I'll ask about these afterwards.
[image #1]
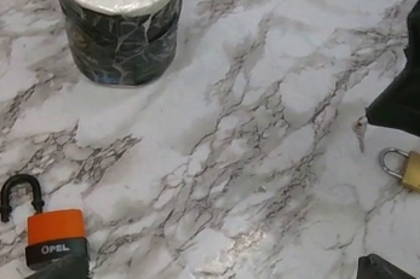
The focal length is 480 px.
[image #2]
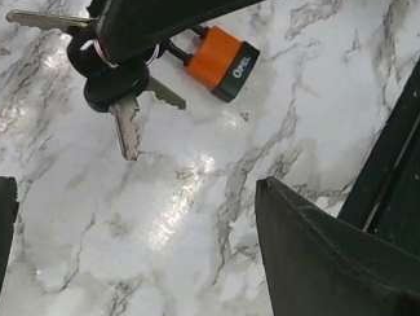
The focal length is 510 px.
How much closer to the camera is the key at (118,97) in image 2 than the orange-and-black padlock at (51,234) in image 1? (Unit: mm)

208 mm

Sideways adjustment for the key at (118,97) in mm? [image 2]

5 mm left

